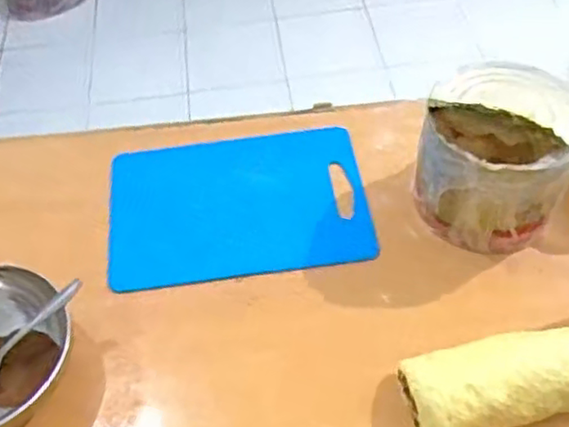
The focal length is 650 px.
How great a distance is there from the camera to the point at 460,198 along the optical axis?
651 millimetres

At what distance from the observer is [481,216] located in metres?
0.661

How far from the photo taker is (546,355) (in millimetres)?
582

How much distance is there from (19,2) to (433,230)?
1.791 metres

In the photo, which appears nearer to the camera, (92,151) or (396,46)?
(92,151)

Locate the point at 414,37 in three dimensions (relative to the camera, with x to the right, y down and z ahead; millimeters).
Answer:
(392, -534, 1980)

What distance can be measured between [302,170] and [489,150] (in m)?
0.218

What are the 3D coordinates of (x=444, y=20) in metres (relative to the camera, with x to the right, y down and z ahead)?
(0.494, -0.599, 2.027)

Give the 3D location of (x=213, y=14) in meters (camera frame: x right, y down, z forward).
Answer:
(-0.227, -0.639, 2.081)

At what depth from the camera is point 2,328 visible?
2.122ft

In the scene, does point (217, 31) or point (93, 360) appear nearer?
point (93, 360)

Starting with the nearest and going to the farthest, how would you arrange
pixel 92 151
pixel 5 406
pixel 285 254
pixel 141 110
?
1. pixel 5 406
2. pixel 285 254
3. pixel 92 151
4. pixel 141 110

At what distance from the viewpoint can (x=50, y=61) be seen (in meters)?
1.991

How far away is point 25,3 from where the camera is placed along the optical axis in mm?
2026

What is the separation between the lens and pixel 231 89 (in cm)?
191.4

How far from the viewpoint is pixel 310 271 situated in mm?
699

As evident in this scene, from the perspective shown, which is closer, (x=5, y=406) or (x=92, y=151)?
(x=5, y=406)

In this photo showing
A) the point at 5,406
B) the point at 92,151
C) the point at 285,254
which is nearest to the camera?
the point at 5,406

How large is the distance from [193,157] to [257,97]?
3.634ft

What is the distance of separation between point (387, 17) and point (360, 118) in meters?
1.331

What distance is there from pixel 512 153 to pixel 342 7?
59.47 inches

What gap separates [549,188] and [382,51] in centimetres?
141.9

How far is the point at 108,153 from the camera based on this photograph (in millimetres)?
805
